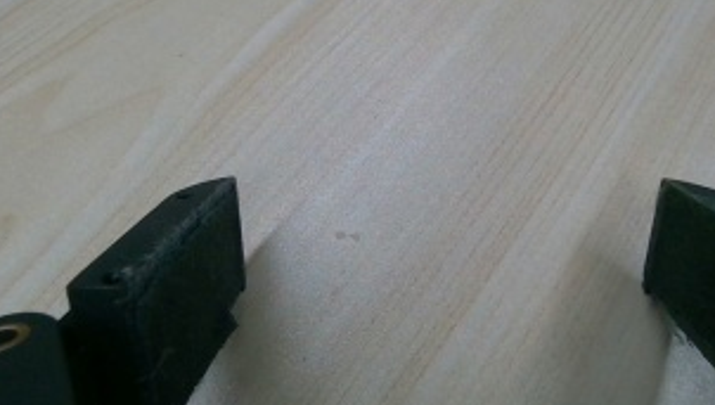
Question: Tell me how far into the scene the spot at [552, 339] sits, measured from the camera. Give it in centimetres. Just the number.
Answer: 9.7

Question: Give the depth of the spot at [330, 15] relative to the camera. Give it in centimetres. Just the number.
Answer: 13.6

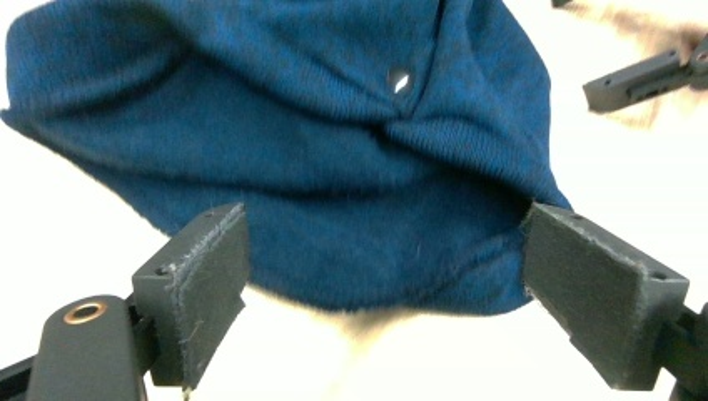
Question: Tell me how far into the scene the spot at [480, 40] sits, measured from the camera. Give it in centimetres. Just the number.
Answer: 19.1

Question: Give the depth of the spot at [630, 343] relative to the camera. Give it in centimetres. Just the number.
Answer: 6.6

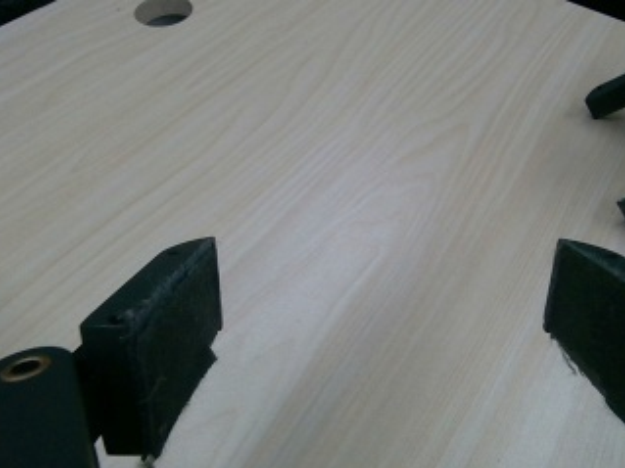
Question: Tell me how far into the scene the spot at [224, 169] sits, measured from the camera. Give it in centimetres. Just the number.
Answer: 28.2

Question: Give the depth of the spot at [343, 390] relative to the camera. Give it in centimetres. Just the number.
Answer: 20.6

